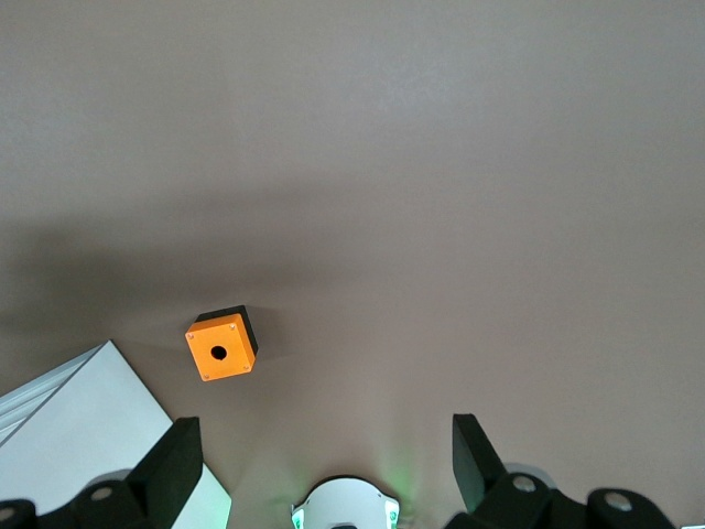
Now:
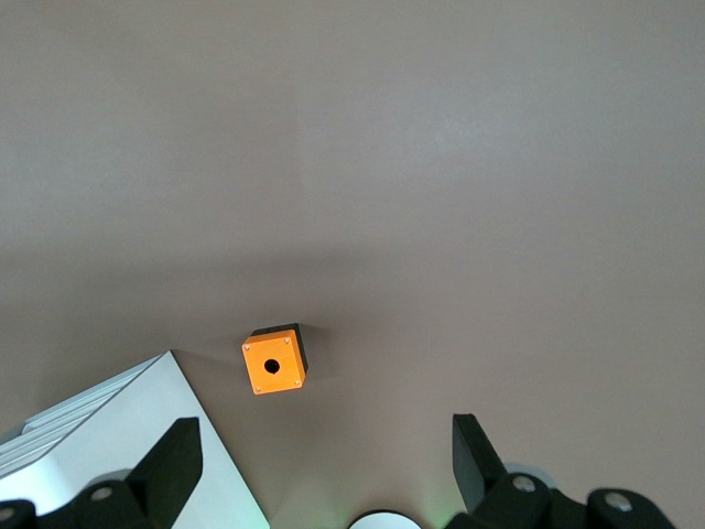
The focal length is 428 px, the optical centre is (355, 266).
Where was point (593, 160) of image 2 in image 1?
[540, 126]
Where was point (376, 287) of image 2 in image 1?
[323, 264]
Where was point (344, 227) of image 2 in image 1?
[286, 204]
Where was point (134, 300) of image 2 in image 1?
[63, 290]
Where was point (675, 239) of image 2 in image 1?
[617, 205]
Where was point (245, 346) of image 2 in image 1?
[188, 334]
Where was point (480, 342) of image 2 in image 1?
[430, 313]
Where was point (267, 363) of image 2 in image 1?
[213, 350]
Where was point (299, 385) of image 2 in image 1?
[248, 369]
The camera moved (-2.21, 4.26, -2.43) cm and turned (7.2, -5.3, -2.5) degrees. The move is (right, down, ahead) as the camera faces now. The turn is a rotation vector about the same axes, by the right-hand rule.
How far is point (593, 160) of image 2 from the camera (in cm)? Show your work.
Same point in image 1: (540, 126)
Lens distortion: small
Corrected for the turn = (540, 126) rotated by (-7.2, 5.3, 2.5) degrees = (587, 188)
Parallax in y = 188 - 160 = 28 px
Pixels from centre = 188 - 266 = -78 px
Depth = (focal length * move down - pixels from centre * move ahead) / parallax = (428 * 4.26 - (-78) * (-2.43)) / 28 = (1823.28 - 189.54) / 28 = 1633.74 / 28 = 58.3 cm
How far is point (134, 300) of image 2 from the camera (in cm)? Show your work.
Same point in image 1: (63, 290)
Lens distortion: small
Corrected for the turn = (63, 290) rotated by (-7.2, 5.3, 2.5) degrees = (113, 330)
Parallax in y = 330 - 300 = 30 px
Pixels from centre = 330 - 266 = 64 px
Depth = (focal length * move down - pixels from centre * move ahead) / parallax = (428 * 4.26 - 64 * (-2.43)) / 30 = (1823.28 - (-155.52)) / 30 = 1978.8 / 30 = 66.0 cm
